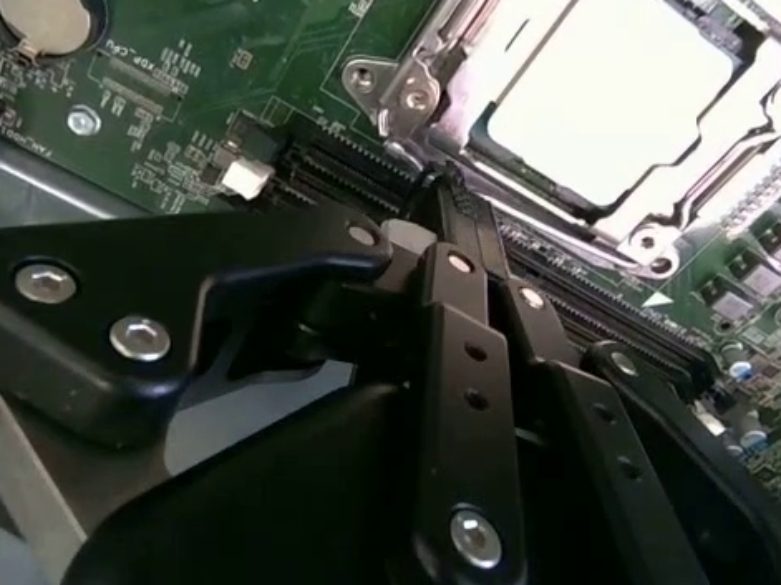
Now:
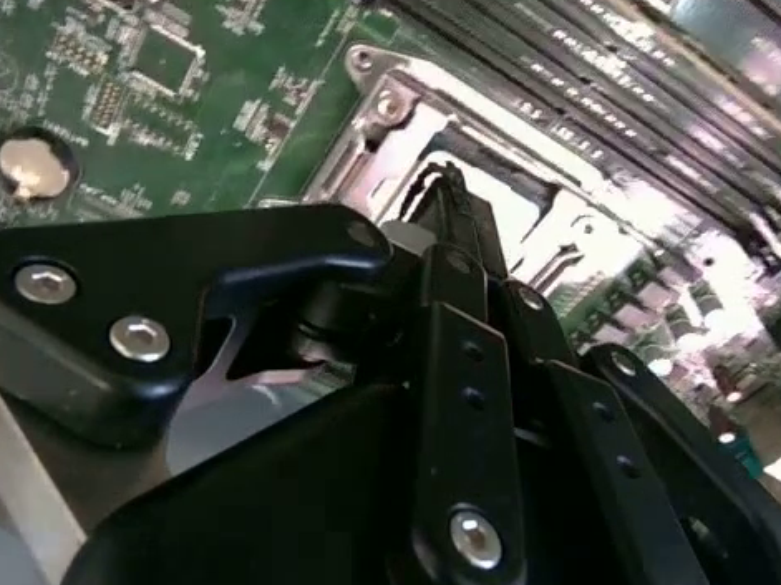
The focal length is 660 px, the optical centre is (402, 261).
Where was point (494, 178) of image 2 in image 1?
[680, 17]
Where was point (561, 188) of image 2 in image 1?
[768, 35]
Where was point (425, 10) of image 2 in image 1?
out of view
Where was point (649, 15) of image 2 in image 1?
out of view
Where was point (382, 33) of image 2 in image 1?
out of view
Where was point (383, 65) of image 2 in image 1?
out of view
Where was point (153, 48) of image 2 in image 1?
out of view
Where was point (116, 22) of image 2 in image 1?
out of view
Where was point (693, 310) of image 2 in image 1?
out of view
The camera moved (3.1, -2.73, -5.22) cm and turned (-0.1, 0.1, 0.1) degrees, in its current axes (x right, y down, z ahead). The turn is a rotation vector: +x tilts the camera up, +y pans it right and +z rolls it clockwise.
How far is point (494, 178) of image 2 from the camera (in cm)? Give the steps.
In image 1: (680, 17)
Lens distortion: small
Without the rotation = (680, 17) rotated by (0.1, -0.1, -0.1) degrees = (678, 15)
Shift in x = 678 - 494 = 184 px
Pixels from centre = 678 - 402 = 276 px
Depth = (focal length · move right - pixels from centre · move ahead) / shift = (660 · 3.1 - 276 · (-5.22)) / 184 = (2046 - (-1440.72)) / 184 = 3486.72 / 184 = 18.9 cm
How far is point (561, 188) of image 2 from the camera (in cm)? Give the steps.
In image 1: (768, 35)
Lens distortion: small
Without the rotation = (768, 35) rotated by (0.1, -0.1, -0.1) degrees = (766, 33)
Shift in x = 766 - 561 = 205 px
Pixels from centre = 766 - 402 = 364 px
Depth = (focal length · move right - pixels from centre · move ahead) / shift = (660 · 3.1 - 364 · (-5.22)) / 205 = (2046 - (-1900.08)) / 205 = 3946.08 / 205 = 19.2 cm
